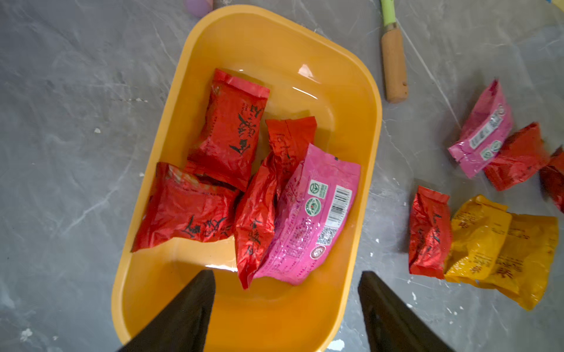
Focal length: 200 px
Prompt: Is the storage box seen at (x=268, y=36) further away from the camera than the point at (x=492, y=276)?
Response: Nope

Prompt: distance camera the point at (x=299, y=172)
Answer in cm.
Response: 16.9 centimetres

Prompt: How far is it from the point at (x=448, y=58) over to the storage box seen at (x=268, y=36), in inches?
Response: 11.4 inches

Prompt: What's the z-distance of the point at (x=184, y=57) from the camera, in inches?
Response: 5.2 inches

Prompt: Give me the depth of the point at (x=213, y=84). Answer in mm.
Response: 178 millimetres

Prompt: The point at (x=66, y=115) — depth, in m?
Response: 0.169 metres

